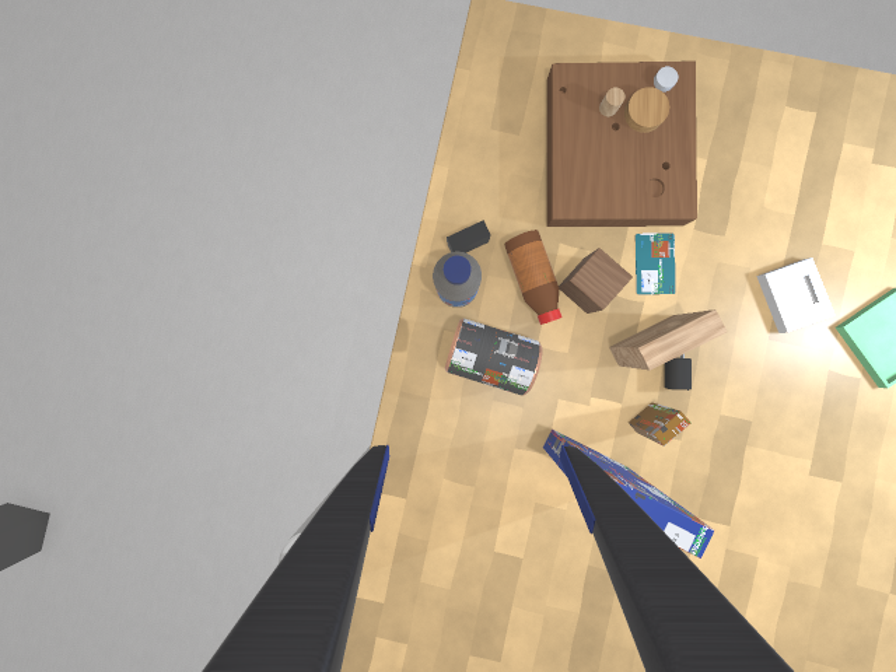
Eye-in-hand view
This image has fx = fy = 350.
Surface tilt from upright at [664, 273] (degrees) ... 90
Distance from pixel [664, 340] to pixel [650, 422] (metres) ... 0.112
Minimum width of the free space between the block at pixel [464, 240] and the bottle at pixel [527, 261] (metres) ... 0.021
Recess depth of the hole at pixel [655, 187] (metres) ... 0.004
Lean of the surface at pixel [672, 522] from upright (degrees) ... 90
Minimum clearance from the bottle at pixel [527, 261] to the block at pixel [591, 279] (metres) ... 0.006
